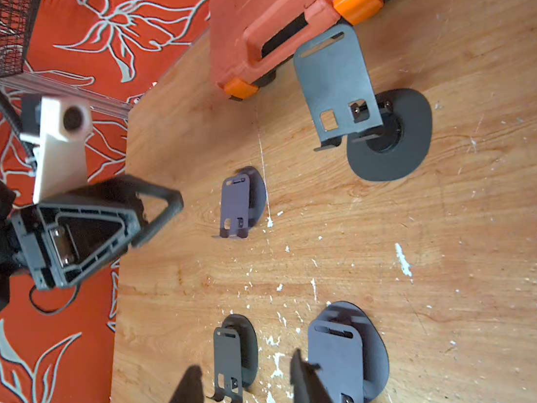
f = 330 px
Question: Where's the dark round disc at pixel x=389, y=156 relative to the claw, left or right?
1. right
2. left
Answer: 1. right

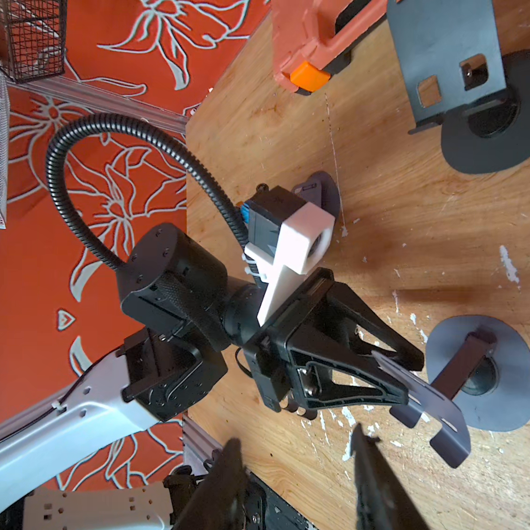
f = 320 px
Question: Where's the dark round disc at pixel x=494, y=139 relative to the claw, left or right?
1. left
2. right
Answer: 2. right

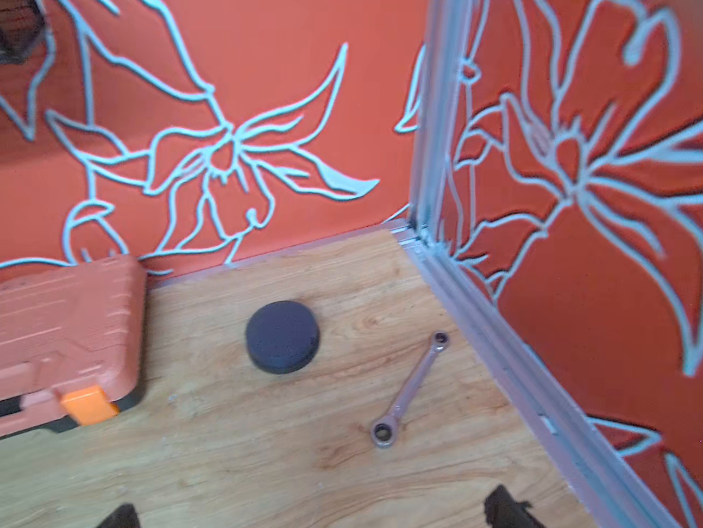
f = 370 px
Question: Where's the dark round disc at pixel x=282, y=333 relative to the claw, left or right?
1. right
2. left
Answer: 2. left

